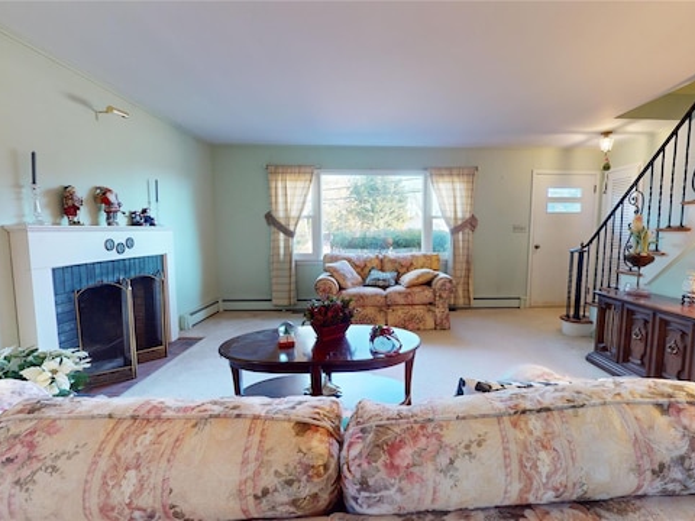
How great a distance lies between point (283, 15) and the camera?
1.99m

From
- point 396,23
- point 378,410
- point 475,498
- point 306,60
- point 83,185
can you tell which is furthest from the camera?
point 83,185

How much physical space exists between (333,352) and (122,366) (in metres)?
1.88

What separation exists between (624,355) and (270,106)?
3.76m

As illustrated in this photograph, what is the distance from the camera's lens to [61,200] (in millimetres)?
2745

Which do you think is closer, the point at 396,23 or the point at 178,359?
the point at 396,23

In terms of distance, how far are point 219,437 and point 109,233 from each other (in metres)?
2.89

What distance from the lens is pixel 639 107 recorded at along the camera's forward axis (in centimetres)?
345

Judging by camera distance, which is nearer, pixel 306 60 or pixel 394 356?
pixel 394 356

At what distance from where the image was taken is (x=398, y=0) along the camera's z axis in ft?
5.97

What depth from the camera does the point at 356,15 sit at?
1961mm

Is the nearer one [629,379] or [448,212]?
[629,379]

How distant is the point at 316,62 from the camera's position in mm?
2534

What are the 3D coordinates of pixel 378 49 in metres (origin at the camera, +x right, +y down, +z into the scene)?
(0.21, -1.35, 2.32)

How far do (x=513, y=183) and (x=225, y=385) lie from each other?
4502 millimetres

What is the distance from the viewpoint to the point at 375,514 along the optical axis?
0.63 m

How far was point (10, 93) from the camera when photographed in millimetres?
2369

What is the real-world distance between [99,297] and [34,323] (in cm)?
60

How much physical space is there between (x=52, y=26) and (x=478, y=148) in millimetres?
4512

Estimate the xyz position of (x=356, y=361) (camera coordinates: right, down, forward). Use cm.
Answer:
(7, 57, 207)

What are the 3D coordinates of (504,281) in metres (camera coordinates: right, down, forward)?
(2.36, 0.31, 5.18)

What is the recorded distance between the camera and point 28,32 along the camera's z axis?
2320 mm

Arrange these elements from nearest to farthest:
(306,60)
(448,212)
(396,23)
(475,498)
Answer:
(475,498), (396,23), (306,60), (448,212)
